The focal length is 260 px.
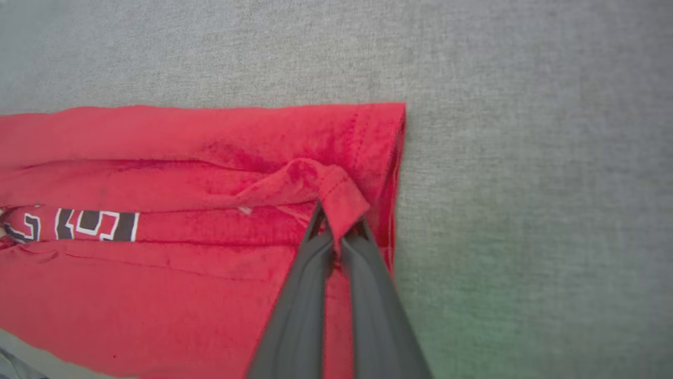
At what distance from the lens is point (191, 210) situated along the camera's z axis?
0.426ft

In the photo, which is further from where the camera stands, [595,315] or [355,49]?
[355,49]

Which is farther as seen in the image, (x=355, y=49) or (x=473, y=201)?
(x=355, y=49)

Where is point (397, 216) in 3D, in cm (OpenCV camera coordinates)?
(2.5, 1.2, 10.5)

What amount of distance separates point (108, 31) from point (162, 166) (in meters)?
0.16

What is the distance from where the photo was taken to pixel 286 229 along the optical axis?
11.5 cm

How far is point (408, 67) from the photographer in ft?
0.38

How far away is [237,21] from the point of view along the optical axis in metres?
0.15

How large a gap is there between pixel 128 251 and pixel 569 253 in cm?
20.4

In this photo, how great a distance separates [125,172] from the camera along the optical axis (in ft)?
0.46

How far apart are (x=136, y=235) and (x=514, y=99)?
0.642 ft

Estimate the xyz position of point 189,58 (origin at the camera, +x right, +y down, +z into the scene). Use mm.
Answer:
(-90, -79, 157)

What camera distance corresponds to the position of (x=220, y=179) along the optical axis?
0.12 metres

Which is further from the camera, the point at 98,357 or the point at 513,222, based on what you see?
the point at 98,357

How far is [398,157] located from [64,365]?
0.750 ft

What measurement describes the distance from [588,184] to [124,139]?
210 mm

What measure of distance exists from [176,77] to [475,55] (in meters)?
0.17

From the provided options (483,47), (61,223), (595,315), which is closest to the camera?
(595,315)

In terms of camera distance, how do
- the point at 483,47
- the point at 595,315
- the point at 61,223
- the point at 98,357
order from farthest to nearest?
the point at 61,223 > the point at 98,357 > the point at 483,47 > the point at 595,315

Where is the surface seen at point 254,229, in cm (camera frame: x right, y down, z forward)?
(-3.8, 2.0, 12.0)

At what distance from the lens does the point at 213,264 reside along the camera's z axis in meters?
0.12

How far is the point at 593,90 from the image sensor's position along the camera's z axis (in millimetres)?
95

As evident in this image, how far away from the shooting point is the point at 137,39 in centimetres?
18.0
